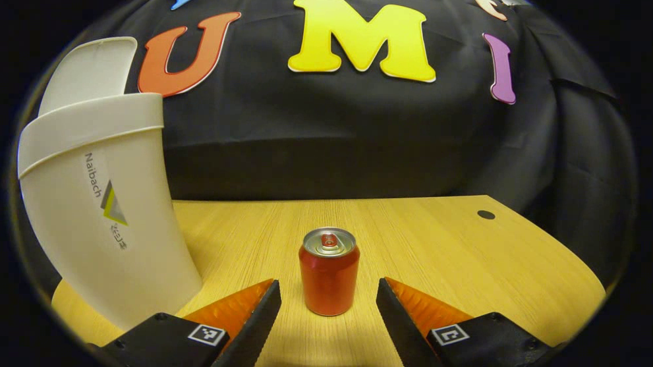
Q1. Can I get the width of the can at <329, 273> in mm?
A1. 53

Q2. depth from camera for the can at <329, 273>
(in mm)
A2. 175

